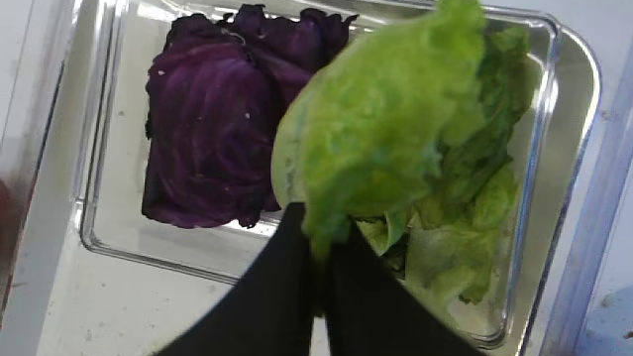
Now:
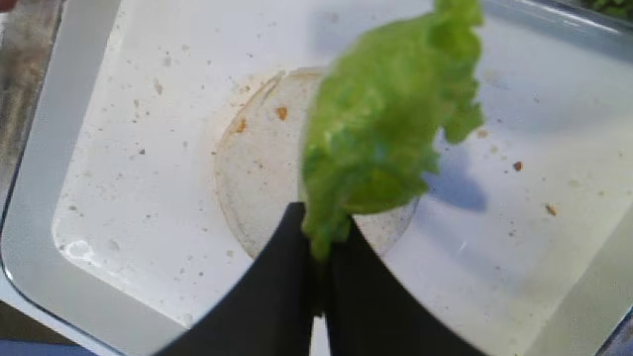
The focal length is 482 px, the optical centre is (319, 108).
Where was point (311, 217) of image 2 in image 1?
on the gripper
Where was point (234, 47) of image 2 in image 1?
[130, 328]
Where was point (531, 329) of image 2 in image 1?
out of view
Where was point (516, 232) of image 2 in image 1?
out of view
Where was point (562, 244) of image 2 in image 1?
out of view
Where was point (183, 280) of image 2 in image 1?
out of view
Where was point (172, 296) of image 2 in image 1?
out of view
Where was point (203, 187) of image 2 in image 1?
out of view
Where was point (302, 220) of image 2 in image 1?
on the gripper
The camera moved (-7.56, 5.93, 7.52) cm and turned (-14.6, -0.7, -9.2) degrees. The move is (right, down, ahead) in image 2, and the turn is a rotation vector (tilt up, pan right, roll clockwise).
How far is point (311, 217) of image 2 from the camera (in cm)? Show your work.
In image 1: it moves with the camera, so can't triangulate
Depth by eye ≈ 10.6 cm
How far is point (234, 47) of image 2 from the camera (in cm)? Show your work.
In image 1: (130, 328)
Lens distortion: small
With the camera's turn undone = (130, 328) rotated by (14.6, 0.7, 9.2) degrees = (129, 163)
Parallax in y = 163 - 47 = 116 px
Pixels from centre = 163 - 108 = 55 px
Depth = (focal length × move down - pixels from centre × move ahead) / parallax = (482 × 5.93 - 55 × 7.52) / 116 = (2858.26 - 413.6) / 116 = 2444.66 / 116 = 21.1 cm
